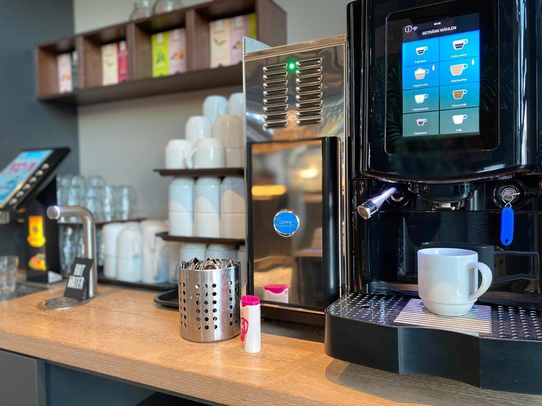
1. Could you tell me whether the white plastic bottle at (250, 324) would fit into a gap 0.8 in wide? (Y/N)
N
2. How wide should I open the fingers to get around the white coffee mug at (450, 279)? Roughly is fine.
roughly 4 in
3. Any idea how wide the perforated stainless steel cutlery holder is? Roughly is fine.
roughly 4 in
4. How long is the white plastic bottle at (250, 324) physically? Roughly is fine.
roughly 4 in
